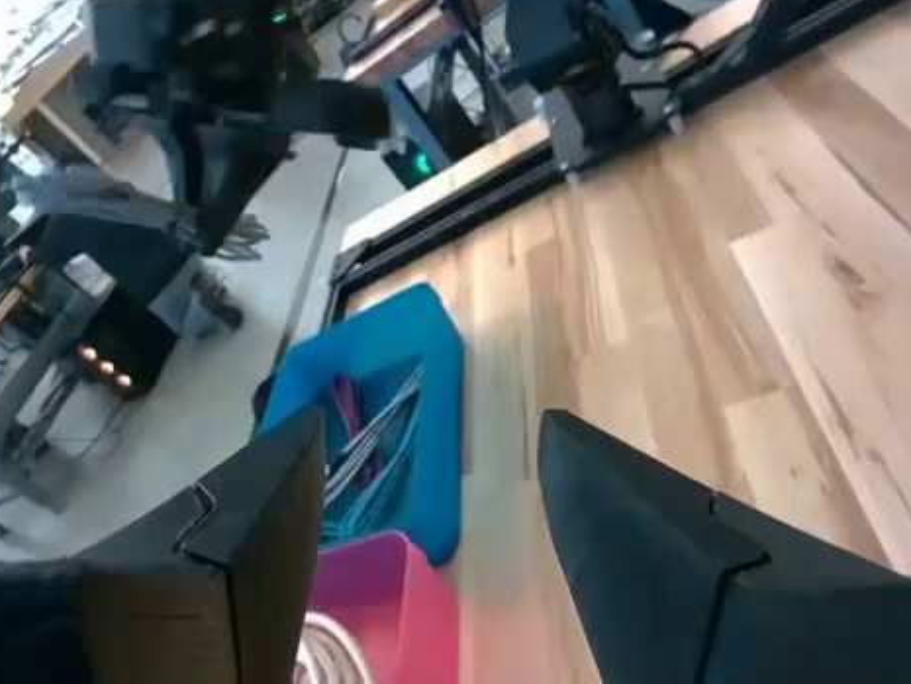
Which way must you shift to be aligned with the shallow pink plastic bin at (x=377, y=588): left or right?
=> left
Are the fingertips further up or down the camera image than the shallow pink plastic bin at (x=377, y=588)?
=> up
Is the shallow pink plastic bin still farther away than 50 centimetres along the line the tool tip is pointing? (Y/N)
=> N
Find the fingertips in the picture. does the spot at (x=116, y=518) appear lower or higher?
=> lower
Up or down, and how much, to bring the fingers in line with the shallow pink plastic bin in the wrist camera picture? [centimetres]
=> 26.3 centimetres down
